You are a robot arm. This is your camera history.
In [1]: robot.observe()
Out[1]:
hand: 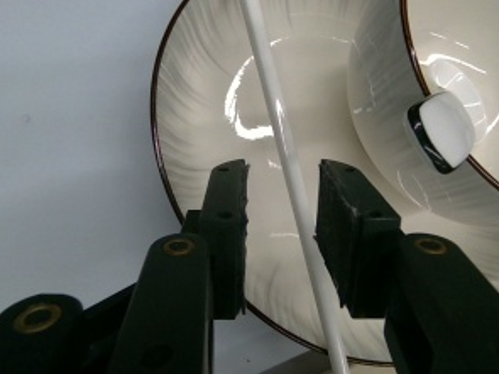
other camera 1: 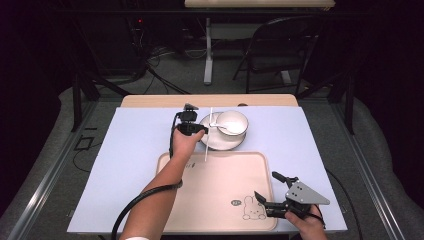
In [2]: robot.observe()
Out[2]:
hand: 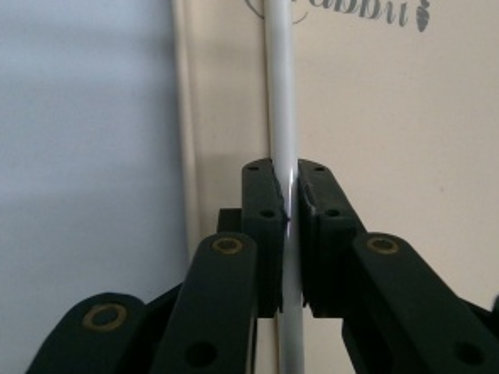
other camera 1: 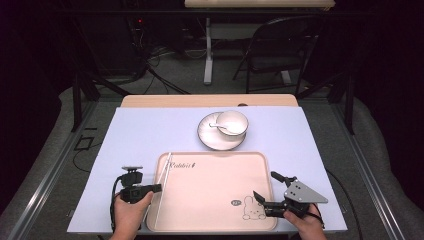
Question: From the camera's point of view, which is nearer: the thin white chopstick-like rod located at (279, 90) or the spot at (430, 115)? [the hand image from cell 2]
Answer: thin white chopstick-like rod located at (279, 90)

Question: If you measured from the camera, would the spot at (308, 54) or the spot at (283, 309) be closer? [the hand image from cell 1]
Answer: spot at (283, 309)

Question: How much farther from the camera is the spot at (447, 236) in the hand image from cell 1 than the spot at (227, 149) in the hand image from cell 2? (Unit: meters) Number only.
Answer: 0.050

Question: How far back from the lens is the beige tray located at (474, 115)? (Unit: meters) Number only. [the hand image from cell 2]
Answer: 0.180

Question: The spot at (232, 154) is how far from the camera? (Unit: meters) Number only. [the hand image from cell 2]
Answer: 0.122

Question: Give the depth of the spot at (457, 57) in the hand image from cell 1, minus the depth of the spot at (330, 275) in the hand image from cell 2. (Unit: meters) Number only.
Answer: 0.089

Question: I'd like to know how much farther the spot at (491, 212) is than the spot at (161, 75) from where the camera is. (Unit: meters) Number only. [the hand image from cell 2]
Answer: 0.053

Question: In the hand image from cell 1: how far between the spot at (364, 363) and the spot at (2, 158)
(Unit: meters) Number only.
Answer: 0.146

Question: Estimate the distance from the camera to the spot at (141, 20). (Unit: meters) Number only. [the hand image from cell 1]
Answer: 0.167

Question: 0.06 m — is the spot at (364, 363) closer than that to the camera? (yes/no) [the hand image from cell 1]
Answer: no

